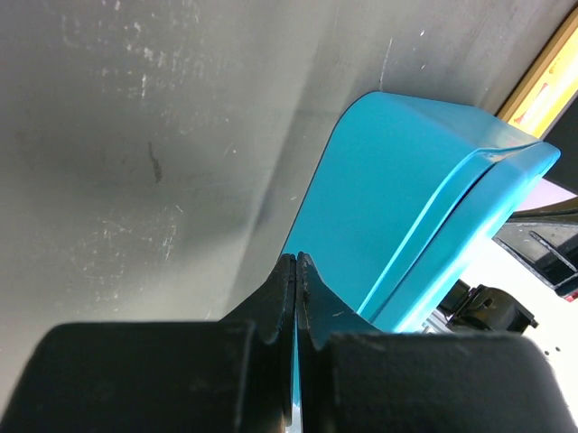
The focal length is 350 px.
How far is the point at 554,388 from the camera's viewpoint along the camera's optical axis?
3.1cm

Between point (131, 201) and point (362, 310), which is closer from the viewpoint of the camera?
point (131, 201)

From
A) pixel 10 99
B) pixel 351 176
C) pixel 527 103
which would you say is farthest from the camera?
pixel 527 103

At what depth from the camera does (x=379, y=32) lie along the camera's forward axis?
13.5 cm

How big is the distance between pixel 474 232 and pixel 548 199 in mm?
726

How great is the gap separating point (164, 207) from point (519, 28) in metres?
0.255

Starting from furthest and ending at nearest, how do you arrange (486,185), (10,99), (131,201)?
(486,185)
(131,201)
(10,99)

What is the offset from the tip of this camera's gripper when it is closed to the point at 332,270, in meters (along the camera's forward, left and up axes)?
(0.012, -0.017, -0.005)

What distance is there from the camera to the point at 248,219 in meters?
0.151

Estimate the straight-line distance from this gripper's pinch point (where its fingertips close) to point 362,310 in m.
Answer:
0.037

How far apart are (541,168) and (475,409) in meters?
0.165

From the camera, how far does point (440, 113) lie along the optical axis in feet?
0.550

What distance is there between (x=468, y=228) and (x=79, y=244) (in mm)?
128

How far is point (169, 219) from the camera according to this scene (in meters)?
0.119

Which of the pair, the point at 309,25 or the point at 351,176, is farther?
the point at 351,176

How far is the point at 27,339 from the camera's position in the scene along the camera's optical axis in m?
0.108

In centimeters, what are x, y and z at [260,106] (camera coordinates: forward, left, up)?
(11.6, 1.1, 3.6)

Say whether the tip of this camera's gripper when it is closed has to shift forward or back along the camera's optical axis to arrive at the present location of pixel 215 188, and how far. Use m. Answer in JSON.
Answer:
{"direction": "back", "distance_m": 0.024}

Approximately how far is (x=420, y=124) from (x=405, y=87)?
45 millimetres

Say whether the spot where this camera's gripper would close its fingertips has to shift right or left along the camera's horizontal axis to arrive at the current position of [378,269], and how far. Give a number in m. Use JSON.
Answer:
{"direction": "right", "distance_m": 0.034}

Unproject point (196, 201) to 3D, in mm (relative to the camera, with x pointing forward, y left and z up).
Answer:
(123, 34, 5)

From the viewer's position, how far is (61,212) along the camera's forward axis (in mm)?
91

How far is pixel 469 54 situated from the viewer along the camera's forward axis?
202 mm

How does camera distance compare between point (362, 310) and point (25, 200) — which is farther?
point (362, 310)

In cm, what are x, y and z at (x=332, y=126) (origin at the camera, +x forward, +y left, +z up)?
(15.1, -1.7, 3.9)

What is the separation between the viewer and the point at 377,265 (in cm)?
14.4

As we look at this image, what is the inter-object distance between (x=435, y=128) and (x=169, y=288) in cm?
12.4
